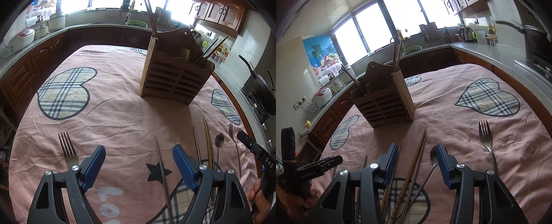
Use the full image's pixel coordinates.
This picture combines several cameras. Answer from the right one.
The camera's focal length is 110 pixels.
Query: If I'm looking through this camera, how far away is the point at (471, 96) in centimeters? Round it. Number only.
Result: 28
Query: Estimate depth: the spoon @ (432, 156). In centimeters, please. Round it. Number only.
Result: 19
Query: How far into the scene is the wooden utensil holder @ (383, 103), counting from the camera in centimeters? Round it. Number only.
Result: 26
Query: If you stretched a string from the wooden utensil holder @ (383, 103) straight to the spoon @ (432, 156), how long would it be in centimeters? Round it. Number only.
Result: 17
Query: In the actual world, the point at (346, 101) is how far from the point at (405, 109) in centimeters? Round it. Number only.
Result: 128
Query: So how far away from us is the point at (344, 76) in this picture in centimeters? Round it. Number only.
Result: 141
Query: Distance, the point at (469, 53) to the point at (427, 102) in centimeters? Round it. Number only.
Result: 65
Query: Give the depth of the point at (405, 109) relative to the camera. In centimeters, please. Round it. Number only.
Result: 27
